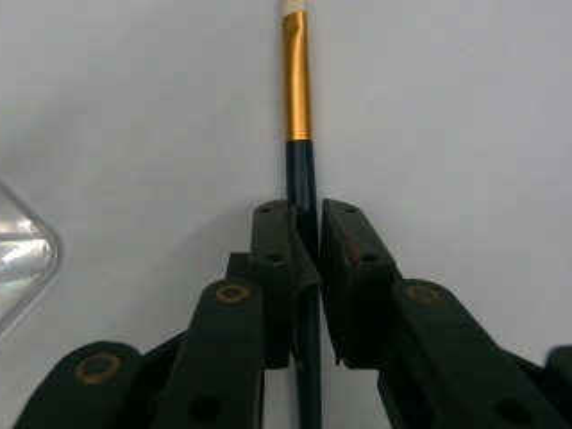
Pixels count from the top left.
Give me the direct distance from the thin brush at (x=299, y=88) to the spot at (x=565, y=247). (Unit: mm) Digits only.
89
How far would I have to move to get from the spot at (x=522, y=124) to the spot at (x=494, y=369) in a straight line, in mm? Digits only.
89
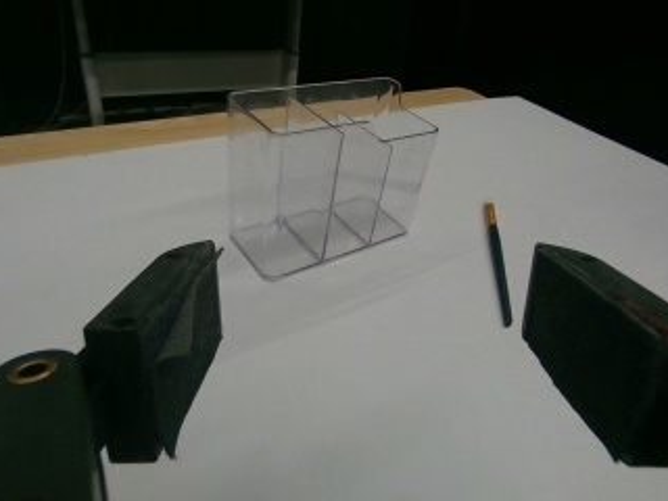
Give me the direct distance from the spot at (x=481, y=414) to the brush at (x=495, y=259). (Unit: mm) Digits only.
140
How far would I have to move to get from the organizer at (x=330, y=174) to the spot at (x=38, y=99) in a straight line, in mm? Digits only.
1884
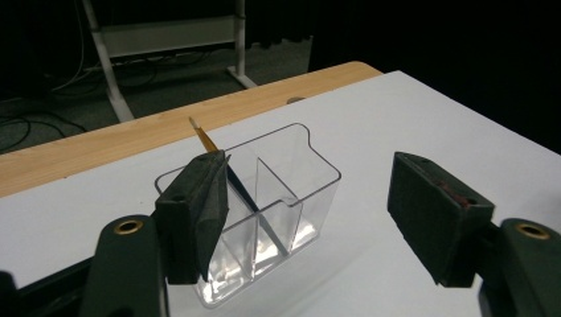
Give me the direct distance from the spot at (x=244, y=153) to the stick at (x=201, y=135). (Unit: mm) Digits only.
45
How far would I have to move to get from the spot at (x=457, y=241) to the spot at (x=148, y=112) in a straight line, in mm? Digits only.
1680
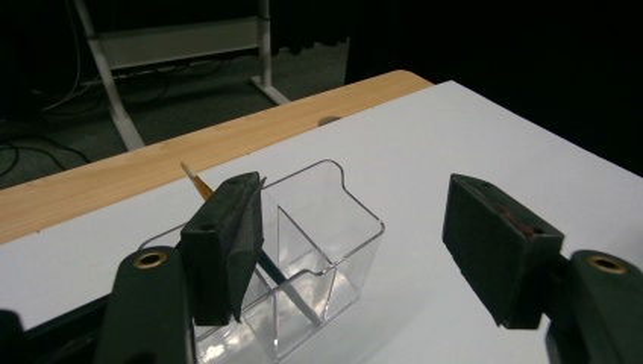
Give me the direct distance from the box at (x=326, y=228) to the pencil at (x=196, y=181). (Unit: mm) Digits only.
115
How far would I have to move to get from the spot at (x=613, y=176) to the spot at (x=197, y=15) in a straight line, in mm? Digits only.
1681
